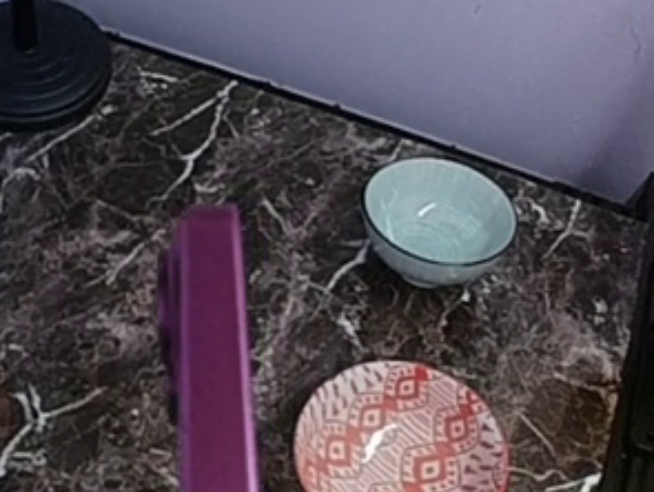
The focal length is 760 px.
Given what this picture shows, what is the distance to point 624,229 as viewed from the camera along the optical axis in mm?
630

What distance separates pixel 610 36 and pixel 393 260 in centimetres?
30.3

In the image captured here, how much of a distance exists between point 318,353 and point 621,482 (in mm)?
220

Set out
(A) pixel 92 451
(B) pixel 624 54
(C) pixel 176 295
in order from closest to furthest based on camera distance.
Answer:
(C) pixel 176 295 < (A) pixel 92 451 < (B) pixel 624 54

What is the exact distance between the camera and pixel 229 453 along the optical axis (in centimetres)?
7.6

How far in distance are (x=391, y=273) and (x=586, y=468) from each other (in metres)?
0.203

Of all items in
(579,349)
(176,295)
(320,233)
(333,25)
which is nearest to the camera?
(176,295)

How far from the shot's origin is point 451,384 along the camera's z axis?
0.434 meters

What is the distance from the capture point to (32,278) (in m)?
0.517

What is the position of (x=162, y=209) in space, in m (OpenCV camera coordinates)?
(-0.128, -0.028, 0.587)

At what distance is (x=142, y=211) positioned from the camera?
581 millimetres

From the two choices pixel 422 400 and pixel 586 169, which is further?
pixel 586 169

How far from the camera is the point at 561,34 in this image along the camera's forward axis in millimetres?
649

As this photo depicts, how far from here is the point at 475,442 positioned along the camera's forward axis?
425 millimetres

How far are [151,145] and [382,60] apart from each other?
25.2 centimetres

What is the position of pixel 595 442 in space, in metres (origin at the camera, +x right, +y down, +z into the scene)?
(0.179, 0.132, 0.477)

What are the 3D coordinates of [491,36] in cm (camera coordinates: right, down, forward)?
(15.6, -18.9, 67.9)

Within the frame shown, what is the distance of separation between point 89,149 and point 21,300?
0.174 meters

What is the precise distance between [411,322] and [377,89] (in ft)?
1.039

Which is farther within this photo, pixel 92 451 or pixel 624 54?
pixel 624 54

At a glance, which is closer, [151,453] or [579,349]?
[151,453]

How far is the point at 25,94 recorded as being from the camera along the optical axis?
629mm

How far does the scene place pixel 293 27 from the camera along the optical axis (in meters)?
0.763
